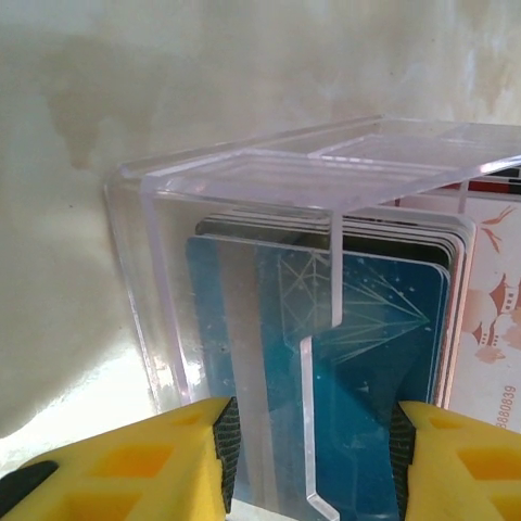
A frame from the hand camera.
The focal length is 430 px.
Operator: If I drag the pinkish-white card located at (513, 316) straight toward the blue card located at (385, 357), which way does it move in the image, left or right?
Options: right | left
Robot: left
Operator: Which side edge of the image does the blue card located at (385, 357) fail to be nearer to than the pinkish-white card located at (513, 316), right or left?
Options: right | left
Robot: right
